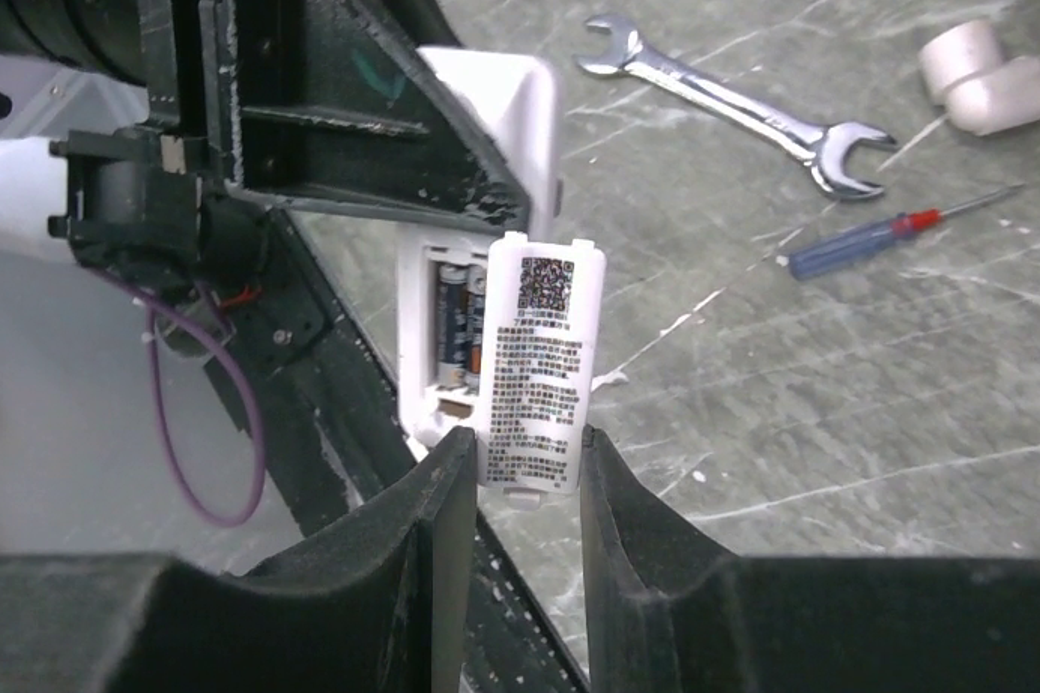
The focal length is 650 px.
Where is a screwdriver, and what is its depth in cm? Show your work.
Location: (857, 244)
Opposite edges: (790, 268), (1020, 185)
Size in pixels = sqrt((1020 - 790)^2 + (268 - 185)^2) = 245 px
Real size: about 13.3 cm
Distance = focal length * real size / size in pixels = 650 * 13.3 / 245 = 35.3 cm
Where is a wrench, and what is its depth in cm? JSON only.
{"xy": [818, 143], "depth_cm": 39.5}
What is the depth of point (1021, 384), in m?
0.358
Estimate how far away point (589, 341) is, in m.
0.137
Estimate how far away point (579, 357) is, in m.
0.138
